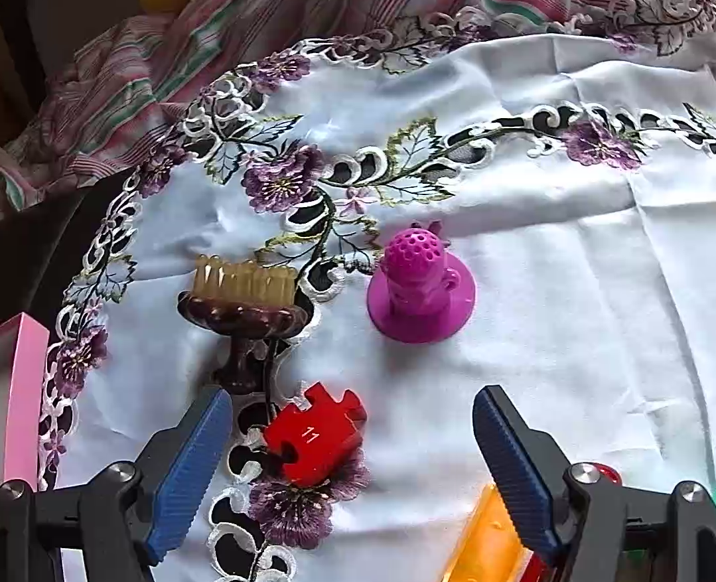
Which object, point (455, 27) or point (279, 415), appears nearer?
point (279, 415)

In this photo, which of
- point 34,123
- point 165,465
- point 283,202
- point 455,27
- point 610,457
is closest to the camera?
point 165,465

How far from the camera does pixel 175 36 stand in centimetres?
49.7

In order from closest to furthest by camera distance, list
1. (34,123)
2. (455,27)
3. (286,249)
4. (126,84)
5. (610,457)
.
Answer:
(610,457) < (286,249) < (455,27) < (126,84) < (34,123)

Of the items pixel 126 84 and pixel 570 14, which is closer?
pixel 570 14

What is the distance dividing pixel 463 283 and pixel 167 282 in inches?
7.42

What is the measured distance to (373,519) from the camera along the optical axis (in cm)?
15.4

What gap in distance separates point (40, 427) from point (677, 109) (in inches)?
21.52

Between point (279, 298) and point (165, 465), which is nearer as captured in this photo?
point (165, 465)

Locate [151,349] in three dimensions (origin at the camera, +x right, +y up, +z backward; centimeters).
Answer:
(-12.6, -3.7, -22.6)

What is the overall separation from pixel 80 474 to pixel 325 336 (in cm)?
17.4

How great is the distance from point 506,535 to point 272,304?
0.455 feet

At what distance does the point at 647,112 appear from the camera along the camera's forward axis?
0.24 meters

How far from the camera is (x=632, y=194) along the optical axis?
0.673 ft

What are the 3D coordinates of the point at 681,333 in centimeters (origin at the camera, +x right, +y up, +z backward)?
(16.5, -2.3, -15.9)

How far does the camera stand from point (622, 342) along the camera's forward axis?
0.552ft

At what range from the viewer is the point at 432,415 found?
0.17m

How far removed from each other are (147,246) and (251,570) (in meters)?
0.23

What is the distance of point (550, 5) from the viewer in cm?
28.0

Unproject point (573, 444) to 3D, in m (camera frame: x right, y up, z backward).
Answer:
(0.094, -0.067, -0.152)

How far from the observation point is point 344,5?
0.37 metres

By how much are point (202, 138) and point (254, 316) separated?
242 millimetres

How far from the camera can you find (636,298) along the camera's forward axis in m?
0.18
